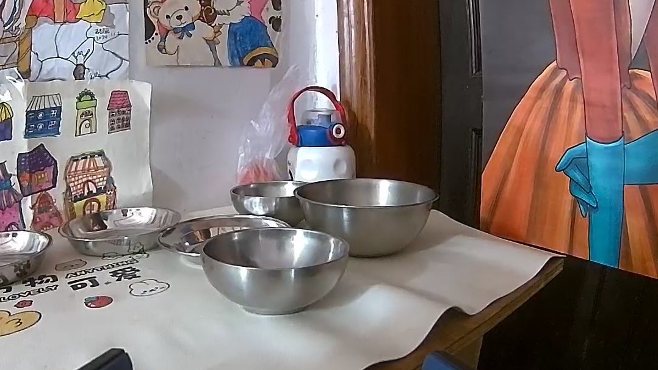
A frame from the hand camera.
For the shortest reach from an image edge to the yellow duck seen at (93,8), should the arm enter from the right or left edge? Left.
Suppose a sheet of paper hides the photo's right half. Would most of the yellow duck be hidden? No.
